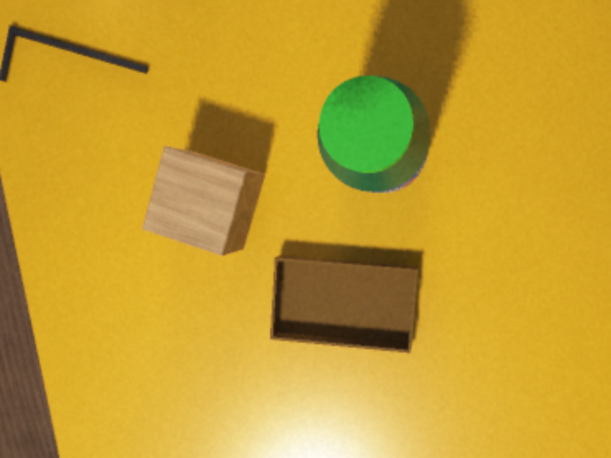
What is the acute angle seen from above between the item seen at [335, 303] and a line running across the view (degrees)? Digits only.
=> 4
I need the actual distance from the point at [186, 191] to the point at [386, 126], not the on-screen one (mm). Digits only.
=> 130
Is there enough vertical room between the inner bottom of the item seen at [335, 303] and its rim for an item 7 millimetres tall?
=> yes
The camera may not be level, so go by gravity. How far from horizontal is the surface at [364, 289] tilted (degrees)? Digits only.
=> 0
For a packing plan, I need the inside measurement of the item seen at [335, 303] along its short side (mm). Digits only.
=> 39
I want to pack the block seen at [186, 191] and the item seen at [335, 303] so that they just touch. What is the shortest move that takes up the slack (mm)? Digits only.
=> 19
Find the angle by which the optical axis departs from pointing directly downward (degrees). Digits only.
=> 10
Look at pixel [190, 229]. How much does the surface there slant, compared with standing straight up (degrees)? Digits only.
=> 90
